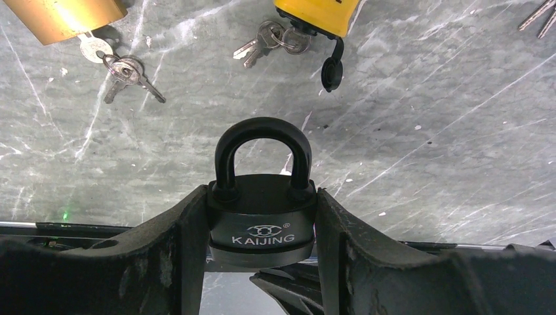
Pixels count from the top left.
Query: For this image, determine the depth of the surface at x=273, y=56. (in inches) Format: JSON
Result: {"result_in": 8.4}
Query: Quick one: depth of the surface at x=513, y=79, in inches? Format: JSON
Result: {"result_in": 10.1}
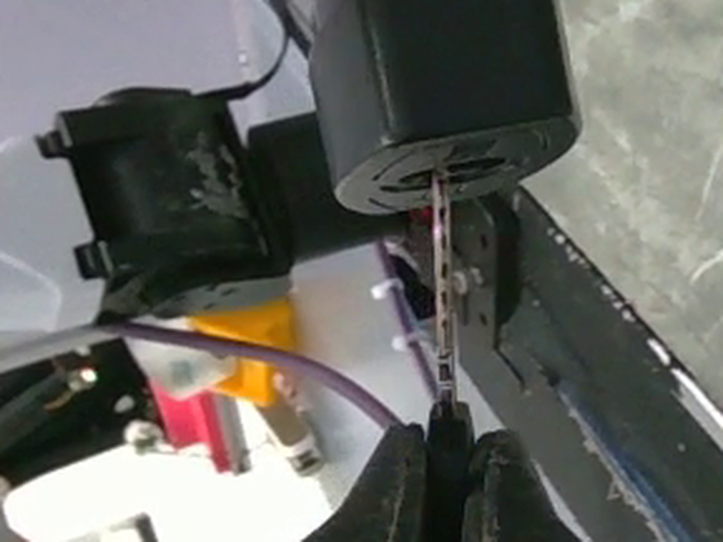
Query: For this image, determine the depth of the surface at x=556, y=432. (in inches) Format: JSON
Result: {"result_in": 16.5}
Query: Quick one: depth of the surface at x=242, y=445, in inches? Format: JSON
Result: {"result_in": 58.9}
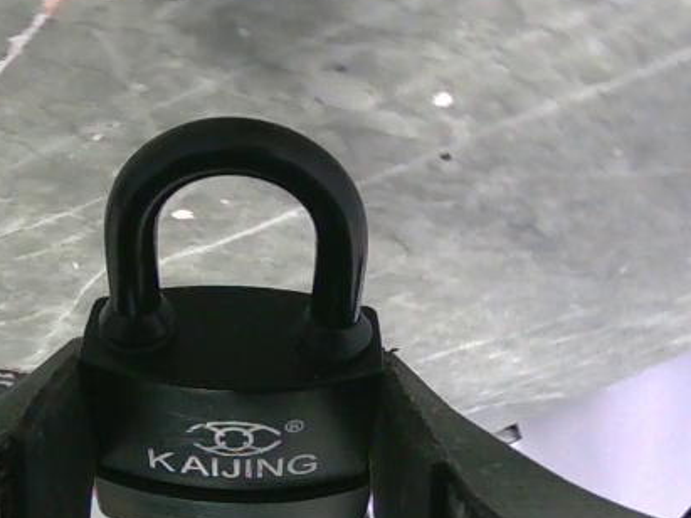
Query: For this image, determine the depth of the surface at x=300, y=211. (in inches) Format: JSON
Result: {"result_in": 10.7}
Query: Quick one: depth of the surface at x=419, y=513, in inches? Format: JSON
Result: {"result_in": 3.8}
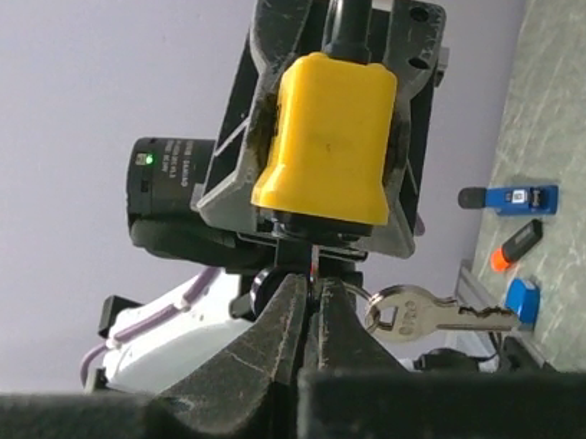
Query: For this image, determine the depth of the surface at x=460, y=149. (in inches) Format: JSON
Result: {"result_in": 33.5}
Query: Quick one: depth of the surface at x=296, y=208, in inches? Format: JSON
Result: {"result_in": 5.2}
